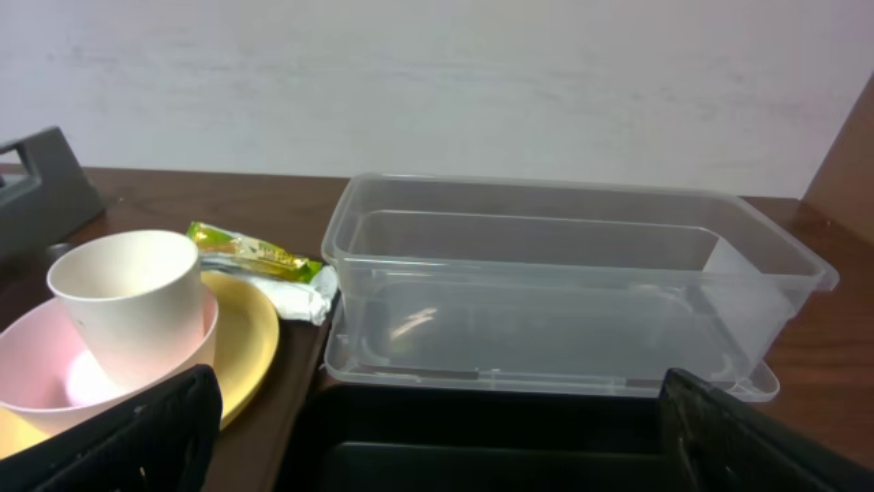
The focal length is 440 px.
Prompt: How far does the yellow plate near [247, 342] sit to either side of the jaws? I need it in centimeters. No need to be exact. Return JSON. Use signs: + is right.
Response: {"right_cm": -13}

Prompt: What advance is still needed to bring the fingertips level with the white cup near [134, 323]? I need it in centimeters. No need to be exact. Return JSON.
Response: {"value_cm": 13}

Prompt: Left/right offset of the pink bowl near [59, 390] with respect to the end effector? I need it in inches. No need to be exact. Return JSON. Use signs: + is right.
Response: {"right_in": -9}

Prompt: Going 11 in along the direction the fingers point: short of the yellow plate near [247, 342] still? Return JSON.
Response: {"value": false}

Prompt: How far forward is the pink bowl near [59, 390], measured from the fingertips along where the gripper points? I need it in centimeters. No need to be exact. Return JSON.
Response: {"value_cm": 14}

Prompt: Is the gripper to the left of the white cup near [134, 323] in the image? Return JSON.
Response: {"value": false}

